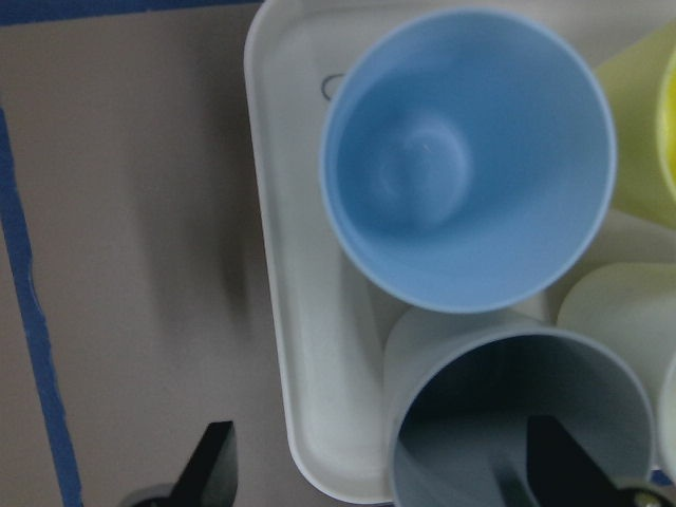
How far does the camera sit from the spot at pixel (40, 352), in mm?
206 millimeters
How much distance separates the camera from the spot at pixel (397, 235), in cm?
19.6 centimeters
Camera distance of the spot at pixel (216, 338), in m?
0.210 meters
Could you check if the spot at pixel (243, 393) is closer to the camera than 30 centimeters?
yes
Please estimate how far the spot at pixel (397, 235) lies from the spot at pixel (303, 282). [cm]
4.5 centimeters
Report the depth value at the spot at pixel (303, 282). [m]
0.207 meters
